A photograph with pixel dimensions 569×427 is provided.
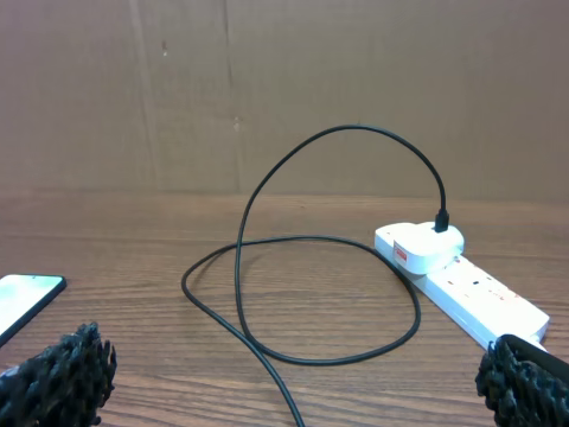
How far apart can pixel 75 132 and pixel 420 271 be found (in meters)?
0.590

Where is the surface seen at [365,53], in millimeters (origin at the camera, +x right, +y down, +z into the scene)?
(114, -223, 531)

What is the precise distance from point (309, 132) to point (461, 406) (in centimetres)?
42.5

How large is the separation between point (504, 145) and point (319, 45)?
31.0cm

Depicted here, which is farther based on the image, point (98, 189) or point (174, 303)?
point (98, 189)

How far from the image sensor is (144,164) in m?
0.662

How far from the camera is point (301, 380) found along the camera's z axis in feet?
1.003

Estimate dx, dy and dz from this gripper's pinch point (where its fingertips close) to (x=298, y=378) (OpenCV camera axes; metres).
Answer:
(0.006, 0.098, 0.212)

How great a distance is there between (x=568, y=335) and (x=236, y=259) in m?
0.330

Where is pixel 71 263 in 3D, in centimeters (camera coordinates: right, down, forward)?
(-25.6, 6.1, 47.7)

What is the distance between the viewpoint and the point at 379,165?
59.8 centimetres

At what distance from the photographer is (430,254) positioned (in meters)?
0.369

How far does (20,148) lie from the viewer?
2.250ft

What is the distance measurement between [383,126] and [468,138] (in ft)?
0.421

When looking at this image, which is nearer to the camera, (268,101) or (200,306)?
(200,306)

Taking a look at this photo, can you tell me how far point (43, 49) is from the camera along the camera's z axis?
604mm

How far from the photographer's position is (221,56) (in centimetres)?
56.5

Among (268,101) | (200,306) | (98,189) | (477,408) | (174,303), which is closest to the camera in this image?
(477,408)

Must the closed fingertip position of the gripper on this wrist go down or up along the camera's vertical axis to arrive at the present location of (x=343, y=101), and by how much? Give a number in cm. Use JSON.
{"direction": "up", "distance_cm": 20.0}

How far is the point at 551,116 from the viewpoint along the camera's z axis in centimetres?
52.5

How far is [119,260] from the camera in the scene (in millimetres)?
480

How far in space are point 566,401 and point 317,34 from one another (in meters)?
0.544

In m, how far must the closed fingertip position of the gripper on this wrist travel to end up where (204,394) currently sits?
0.239

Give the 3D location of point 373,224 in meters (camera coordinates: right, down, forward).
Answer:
(0.125, 0.016, 0.531)

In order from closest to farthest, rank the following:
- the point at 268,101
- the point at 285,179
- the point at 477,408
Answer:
the point at 477,408
the point at 268,101
the point at 285,179

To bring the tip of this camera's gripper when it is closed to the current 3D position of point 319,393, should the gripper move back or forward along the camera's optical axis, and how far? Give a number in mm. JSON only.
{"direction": "forward", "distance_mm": 199}
